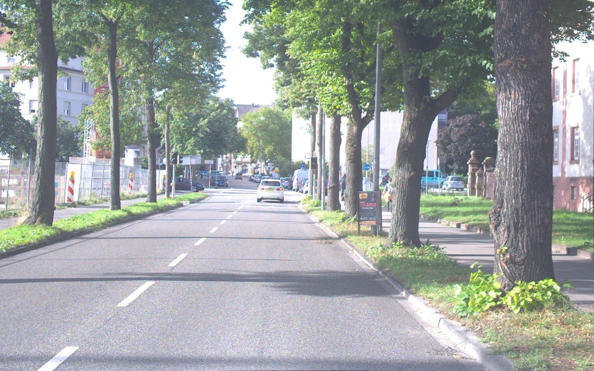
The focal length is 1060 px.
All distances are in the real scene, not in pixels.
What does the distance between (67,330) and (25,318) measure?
1231mm

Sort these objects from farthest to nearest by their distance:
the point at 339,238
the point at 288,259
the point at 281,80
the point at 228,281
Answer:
the point at 281,80 → the point at 339,238 → the point at 288,259 → the point at 228,281

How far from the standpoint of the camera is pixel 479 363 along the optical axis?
9235 millimetres

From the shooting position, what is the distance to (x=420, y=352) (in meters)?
9.88

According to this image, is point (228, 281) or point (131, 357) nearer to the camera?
point (131, 357)

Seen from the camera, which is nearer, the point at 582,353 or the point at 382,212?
the point at 582,353

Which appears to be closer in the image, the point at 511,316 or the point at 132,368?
the point at 132,368

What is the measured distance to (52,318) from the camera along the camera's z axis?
11.6 meters

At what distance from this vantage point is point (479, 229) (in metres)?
31.8

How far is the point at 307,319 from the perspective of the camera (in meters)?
11.8

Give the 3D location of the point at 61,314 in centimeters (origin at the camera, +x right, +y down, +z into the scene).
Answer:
(-262, 149, 1190)

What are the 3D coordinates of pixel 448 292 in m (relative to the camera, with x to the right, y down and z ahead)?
(1.95, 1.40, 13.50)

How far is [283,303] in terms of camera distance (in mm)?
13398

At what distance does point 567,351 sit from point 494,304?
163 centimetres

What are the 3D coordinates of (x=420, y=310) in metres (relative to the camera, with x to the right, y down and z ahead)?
(1.53, 1.56, 12.97)

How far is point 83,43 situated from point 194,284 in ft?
76.9

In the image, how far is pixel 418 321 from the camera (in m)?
11.8

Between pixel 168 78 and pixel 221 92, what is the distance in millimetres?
4662

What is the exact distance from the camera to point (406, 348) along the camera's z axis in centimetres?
994

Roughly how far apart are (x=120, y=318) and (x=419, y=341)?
10.9ft

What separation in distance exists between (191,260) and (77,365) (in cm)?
1150

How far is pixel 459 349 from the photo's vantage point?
32.4ft

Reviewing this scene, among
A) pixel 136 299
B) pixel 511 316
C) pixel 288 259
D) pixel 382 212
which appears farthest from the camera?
pixel 382 212
